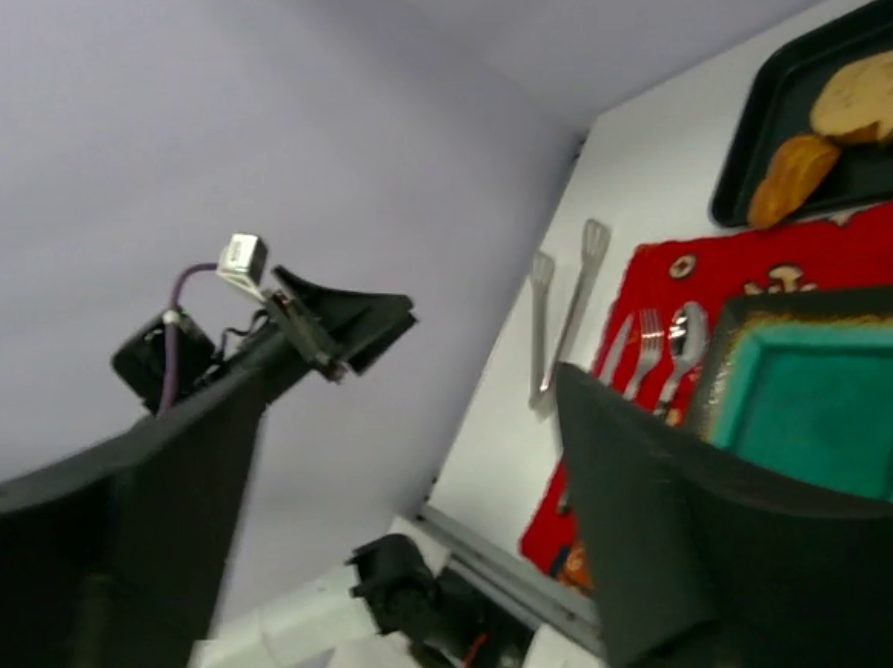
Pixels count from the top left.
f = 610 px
The teal square plate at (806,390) is at a depth of 44.4 cm.
Horizontally, the teal square plate is offset from the gripper to the right.
